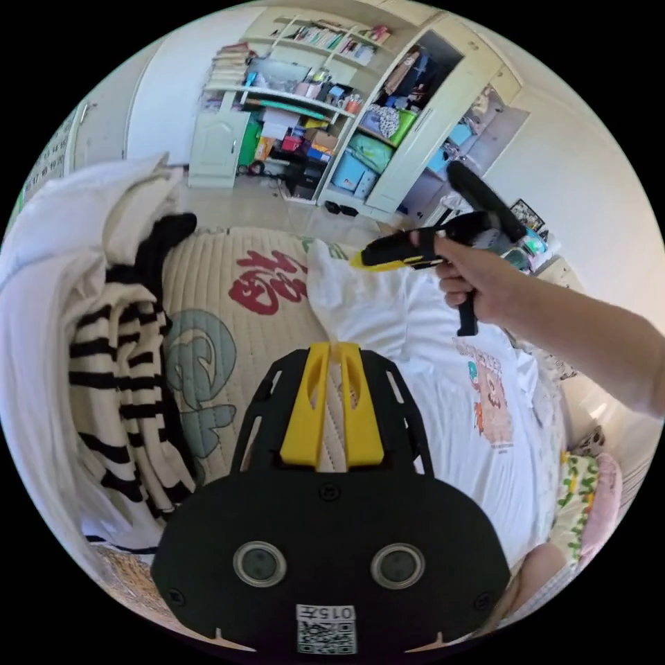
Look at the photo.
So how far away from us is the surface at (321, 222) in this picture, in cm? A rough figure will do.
I'd say 153 centimetres.
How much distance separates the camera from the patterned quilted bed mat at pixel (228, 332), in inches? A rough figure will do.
I'd say 7 inches.
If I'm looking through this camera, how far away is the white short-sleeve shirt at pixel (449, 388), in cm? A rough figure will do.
It's 29 centimetres away.
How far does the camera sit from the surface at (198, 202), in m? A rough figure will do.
Approximately 1.09 metres.
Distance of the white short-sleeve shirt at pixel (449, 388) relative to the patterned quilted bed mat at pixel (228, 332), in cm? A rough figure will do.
Approximately 33 centimetres.
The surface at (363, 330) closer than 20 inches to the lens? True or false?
true
